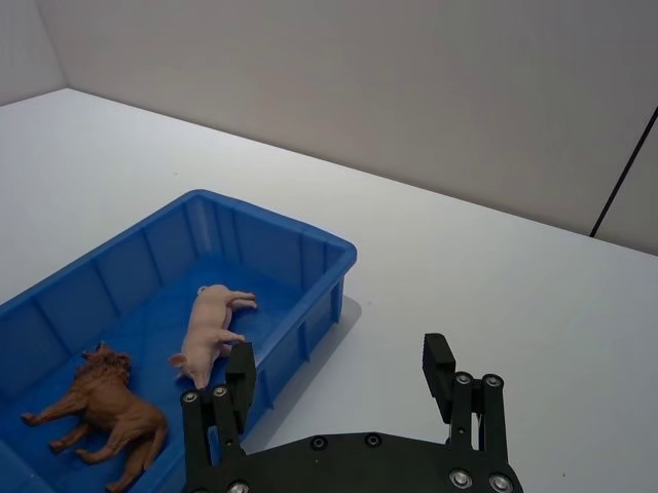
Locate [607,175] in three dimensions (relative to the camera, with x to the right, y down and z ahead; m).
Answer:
(0.289, -0.074, 0.414)

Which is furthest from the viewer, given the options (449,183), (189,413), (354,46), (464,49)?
(449,183)

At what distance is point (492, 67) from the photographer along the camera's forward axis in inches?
16.33

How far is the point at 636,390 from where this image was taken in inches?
11.87

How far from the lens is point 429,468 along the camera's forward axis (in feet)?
0.34

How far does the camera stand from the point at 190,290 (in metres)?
0.37

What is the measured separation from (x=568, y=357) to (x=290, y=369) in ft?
0.73

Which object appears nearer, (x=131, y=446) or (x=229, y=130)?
(x=131, y=446)

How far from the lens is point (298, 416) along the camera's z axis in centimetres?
28.4

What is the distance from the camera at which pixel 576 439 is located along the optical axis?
0.27 meters

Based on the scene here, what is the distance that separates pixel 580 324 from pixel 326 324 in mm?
223

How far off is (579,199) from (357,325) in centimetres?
29.4

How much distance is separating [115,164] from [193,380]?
404mm

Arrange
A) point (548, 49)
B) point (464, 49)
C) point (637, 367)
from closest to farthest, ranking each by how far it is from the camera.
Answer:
point (637, 367), point (548, 49), point (464, 49)

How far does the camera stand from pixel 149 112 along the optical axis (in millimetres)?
716

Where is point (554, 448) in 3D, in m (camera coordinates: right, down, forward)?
(0.152, 0.135, 0.268)

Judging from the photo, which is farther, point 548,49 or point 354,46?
point 354,46

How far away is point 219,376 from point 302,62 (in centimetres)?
40.5

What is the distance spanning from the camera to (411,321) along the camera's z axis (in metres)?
0.35

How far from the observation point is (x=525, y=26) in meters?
0.38

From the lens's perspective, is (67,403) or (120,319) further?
(120,319)

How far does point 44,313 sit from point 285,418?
7.30 inches

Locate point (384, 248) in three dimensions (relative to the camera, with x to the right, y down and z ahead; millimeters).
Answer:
(60, 1, 431)
